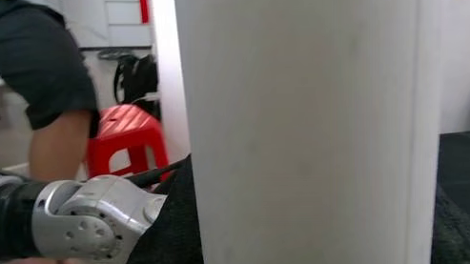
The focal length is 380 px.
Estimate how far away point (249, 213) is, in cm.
6.0
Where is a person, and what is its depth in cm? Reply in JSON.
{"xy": [23, 38], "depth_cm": 92.9}
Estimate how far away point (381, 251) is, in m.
0.059
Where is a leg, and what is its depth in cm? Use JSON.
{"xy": [309, 145], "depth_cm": 5.7}
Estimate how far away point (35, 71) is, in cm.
93.3
